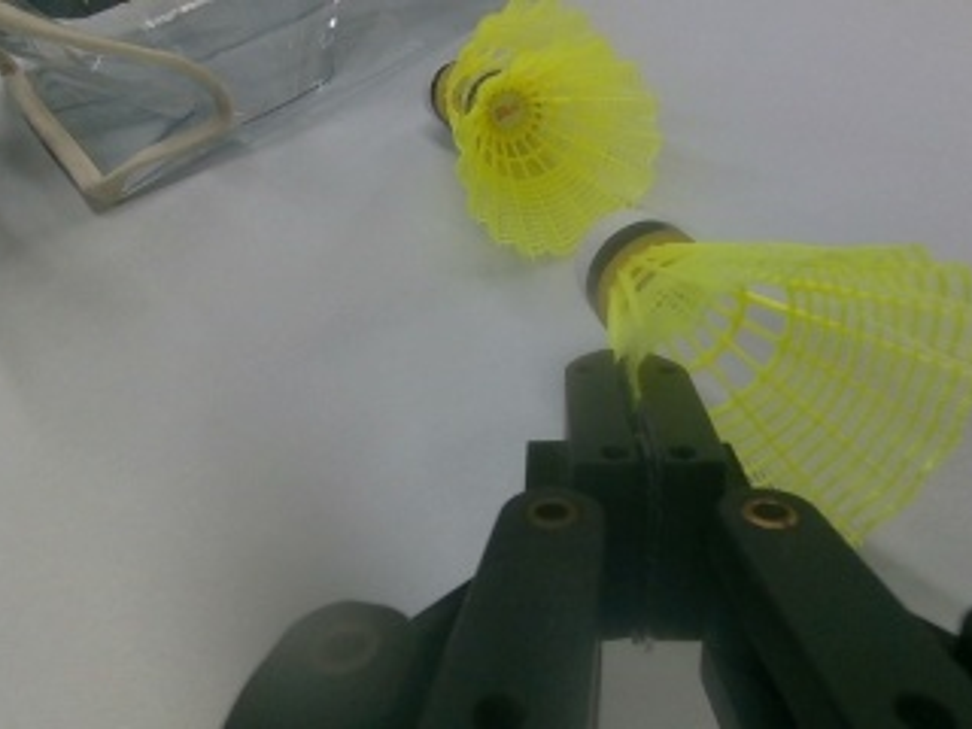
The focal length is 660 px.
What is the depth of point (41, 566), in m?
0.17
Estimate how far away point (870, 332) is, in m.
0.14
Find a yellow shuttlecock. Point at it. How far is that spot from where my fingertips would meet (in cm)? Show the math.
Where the fingertips would meet: at (612, 414), depth: about 11.2 cm
Yellow shuttlecock: at (824, 338), depth: about 15.1 cm
Forward = object depth - fingertip depth = 15.1 - 11.2 = 3.9 cm
Right of the fingertips: about 5.2 cm
Down from the fingertips: about -1.4 cm
Distance = sqrt(forward^2 + right^2 + down^2) = sqrt(3.9^2 + 5.2^2 + (-1.4)^2) = 6.6 cm
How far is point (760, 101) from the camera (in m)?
0.25
